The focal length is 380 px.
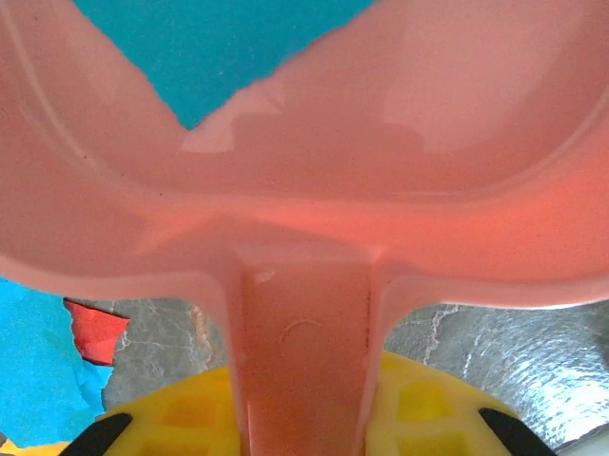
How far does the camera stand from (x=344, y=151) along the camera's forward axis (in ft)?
0.27

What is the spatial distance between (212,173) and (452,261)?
5.3 centimetres

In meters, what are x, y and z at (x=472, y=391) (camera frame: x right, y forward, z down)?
(0.031, 0.068, 0.030)

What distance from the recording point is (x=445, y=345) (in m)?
0.14

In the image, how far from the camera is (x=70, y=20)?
0.08 metres

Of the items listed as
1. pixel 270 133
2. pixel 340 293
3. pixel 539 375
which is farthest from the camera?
pixel 539 375

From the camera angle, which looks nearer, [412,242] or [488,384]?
[412,242]

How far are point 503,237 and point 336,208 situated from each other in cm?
3.2

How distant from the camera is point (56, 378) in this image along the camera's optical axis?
0.477 feet

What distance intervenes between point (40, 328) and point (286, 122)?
0.387ft

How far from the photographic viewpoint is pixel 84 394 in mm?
152

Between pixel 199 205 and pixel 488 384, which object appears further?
pixel 488 384

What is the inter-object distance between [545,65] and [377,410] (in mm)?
75

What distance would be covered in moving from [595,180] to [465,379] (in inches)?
4.09

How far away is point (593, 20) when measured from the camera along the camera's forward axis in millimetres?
71

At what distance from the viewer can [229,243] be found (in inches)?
2.58

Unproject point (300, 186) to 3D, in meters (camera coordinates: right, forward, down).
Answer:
(0.000, 0.083, -0.009)

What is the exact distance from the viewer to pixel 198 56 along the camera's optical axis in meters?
0.08

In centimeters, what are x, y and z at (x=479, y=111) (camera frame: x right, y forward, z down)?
(3.8, 7.8, -2.5)

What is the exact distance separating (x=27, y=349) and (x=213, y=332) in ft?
0.23

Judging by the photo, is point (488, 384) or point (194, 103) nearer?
point (194, 103)

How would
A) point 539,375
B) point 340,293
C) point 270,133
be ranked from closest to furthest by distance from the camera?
point 340,293 → point 270,133 → point 539,375

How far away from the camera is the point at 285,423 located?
68 mm
